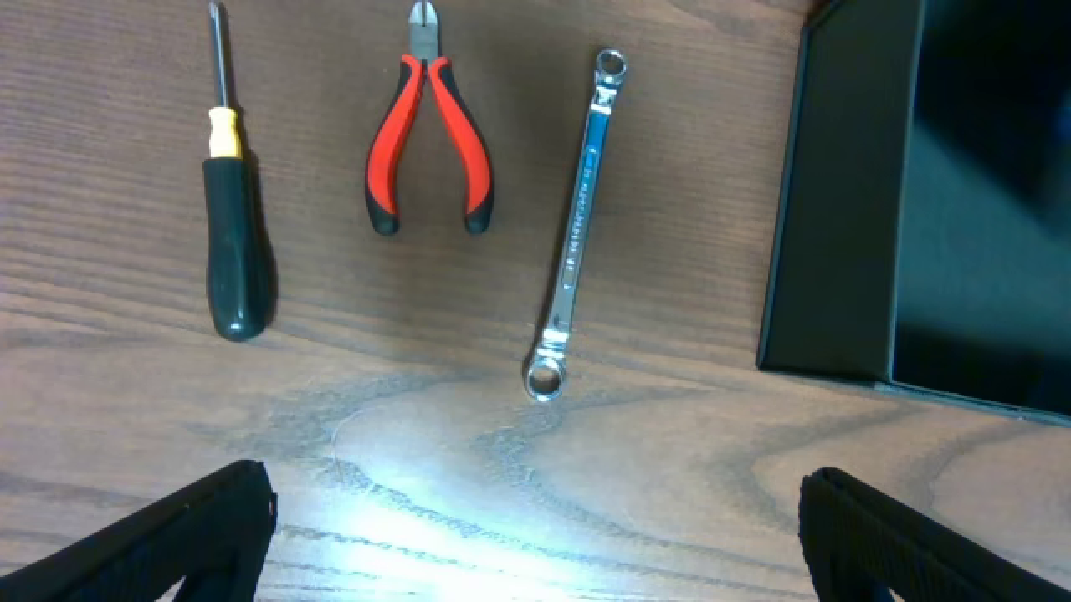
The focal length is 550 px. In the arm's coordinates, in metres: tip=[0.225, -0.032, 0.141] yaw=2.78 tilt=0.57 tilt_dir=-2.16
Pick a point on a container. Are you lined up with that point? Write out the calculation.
Container: pixel (847, 186)
Spot straight below the gripper: (488, 410)
Gap right in the picture ~ 0.146 m
Gap up in the picture ~ 0.096 m
Picture right, in the arm's axes = (cos(yaw), sin(yaw)) = (cos(2.78), sin(2.78)) = (-0.935, 0.354)
Picture up, in the arm's axes = (-sin(yaw), cos(yaw)) = (-0.354, -0.935)
Move = gap right * picture right + gap up * picture up = 0.146 * (-0.935, 0.354) + 0.096 * (-0.354, -0.935) = (-0.170, -0.038) m
Target = tip + move = (0.225, -0.032) + (-0.170, -0.038) = (0.055, -0.070) m
Length of the move = sqrt((-0.170)**2 + (-0.038)**2) = 0.174 m
Lined up (within 0.02 m)? 0.174 >= 0.02, so no
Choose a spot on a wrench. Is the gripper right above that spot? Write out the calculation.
Wrench: pixel (576, 218)
Spot straight below the gripper: (488, 410)
Gap right in the picture ~ 0.039 m
Gap up in the picture ~ 0.087 m
Picture right, in the arm's axes = (cos(yaw), sin(yaw)) = (cos(2.78), sin(2.78)) = (-0.935, 0.354)
Picture up, in the arm's axes = (-sin(yaw), cos(yaw)) = (-0.354, -0.935)
Move = gap right * picture right + gap up * picture up = 0.039 * (-0.935, 0.354) + 0.087 * (-0.354, -0.935) = (-0.067, -0.068) m
Target = tip + move = (0.225, -0.032) + (-0.067, -0.068) = (0.158, -0.100) m
Length of the move = sqrt((-0.067)**2 + (-0.068)**2) = 0.095 m
Lined up (within 0.02 m)? 0.095 >= 0.02, so no
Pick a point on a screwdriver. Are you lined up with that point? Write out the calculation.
Screwdriver: pixel (231, 218)
Spot straight below the gripper: (488, 410)
Gap right in the picture ~ -0.107 m
Gap up in the picture ~ 0.079 m
Picture right, in the arm's axes = (cos(yaw), sin(yaw)) = (cos(2.78), sin(2.78)) = (-0.935, 0.354)
Picture up, in the arm's axes = (-sin(yaw), cos(yaw)) = (-0.354, -0.935)
Move = gap right * picture right + gap up * picture up = -0.107 * (-0.935, 0.354) + 0.079 * (-0.354, -0.935) = (0.072, -0.112) m
Target = tip + move = (0.225, -0.032) + (0.072, -0.112) = (0.297, -0.144) m
Length of the move = sqrt(0.072**2 + (-0.112)**2) = 0.133 m
Lined up (within 0.02 m)? 0.133 >= 0.02, so no
